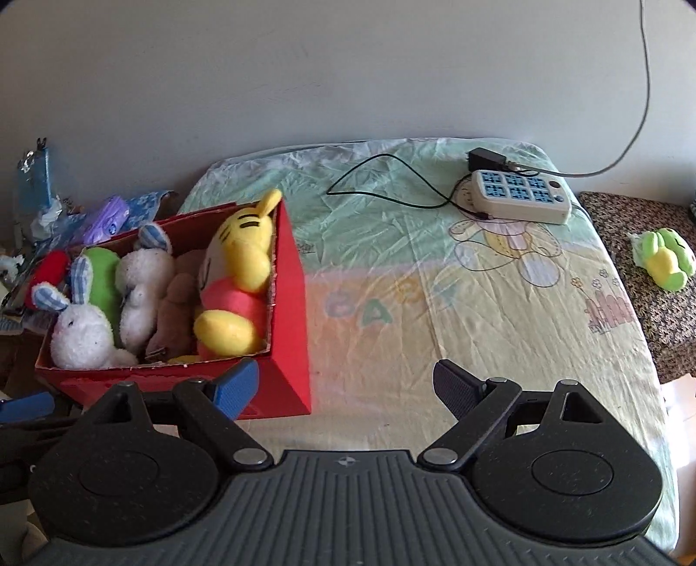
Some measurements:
How far back from the lens is the surface at (313, 396)? Answer in a sentence. It's roughly 319 mm from the lens.
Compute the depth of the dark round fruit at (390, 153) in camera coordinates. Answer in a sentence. I'd need a view that shows the dark round fruit, and this one doesn't.
Find the sheet and give the pixel. (500, 305)
Tell me the distance from the camera to the green toy at (102, 278). Tell me briefly. About 292 mm from the camera.
How much is the distance from the surface at (374, 427) to the surface at (154, 328)? Tell me briefly. Close to 241 mm.
